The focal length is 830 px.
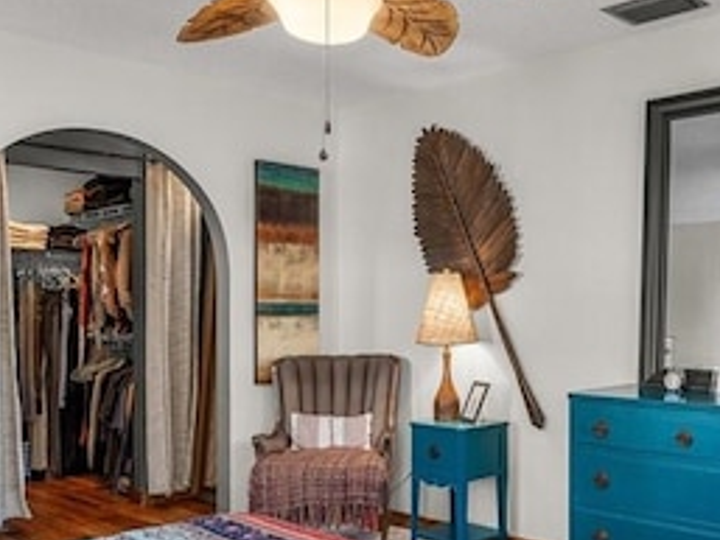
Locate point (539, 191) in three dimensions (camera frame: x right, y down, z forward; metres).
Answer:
(0.93, -0.40, 4.18)

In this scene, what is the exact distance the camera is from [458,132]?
459 centimetres

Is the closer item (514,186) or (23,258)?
(514,186)

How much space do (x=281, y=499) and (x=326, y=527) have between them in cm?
27

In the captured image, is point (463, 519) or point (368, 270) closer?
point (463, 519)

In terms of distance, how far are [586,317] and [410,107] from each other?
1.73 metres

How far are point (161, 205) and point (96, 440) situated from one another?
185 centimetres

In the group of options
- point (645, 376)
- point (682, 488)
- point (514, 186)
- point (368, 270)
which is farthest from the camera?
point (368, 270)

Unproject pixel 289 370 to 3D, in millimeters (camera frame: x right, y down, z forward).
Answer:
(-350, 567, 4743)

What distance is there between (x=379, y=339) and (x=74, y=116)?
1.97 meters

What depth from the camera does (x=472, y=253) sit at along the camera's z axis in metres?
4.46

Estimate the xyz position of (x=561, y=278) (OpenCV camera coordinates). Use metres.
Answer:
(1.02, 0.04, 4.04)

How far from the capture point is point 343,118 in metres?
5.33

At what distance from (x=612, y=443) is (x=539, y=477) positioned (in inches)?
41.0

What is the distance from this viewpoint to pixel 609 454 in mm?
3113

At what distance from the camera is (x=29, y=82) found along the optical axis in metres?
4.26

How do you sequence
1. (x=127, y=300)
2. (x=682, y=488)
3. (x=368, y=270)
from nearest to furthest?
(x=682, y=488) < (x=368, y=270) < (x=127, y=300)

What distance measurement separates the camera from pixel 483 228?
14.5 ft

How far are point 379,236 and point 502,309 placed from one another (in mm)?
1031

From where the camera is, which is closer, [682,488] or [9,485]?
[682,488]

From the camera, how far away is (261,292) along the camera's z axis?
194 inches

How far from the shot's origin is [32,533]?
508cm

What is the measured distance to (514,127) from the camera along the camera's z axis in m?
4.31
